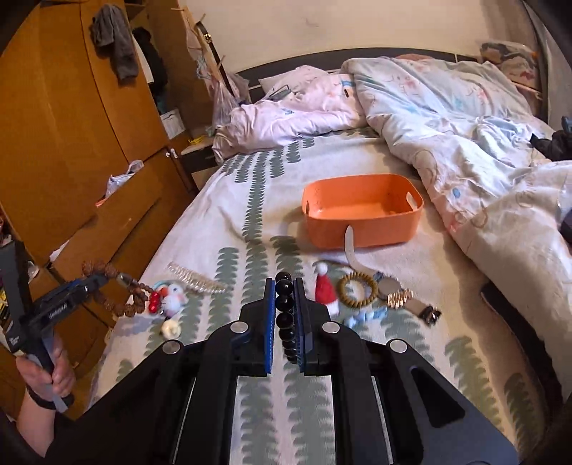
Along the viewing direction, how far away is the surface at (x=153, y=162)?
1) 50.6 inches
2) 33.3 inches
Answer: 1)
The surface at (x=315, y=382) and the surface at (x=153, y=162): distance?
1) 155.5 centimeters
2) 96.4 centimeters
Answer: 1)
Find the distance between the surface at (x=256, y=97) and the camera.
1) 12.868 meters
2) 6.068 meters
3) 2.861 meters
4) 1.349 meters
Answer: 4)
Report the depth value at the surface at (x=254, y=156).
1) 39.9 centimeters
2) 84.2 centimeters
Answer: 2)
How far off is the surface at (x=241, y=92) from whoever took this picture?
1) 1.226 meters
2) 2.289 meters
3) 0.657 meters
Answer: 1)
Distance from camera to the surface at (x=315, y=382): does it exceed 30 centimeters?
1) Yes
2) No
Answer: 2)
